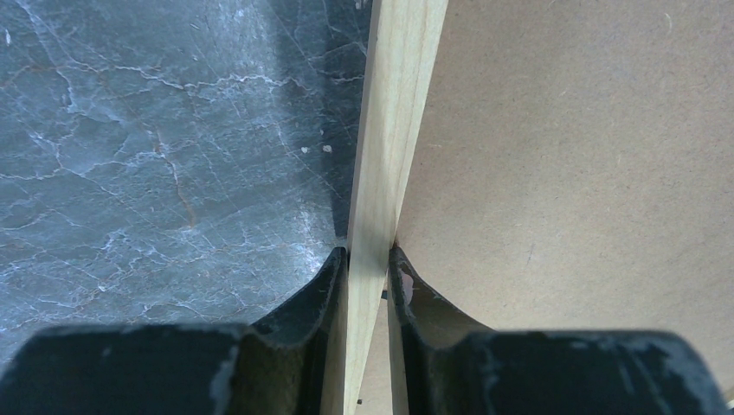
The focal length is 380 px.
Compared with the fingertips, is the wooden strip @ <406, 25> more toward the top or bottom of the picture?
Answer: top
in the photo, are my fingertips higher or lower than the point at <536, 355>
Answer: higher
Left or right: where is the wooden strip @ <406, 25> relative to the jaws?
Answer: right
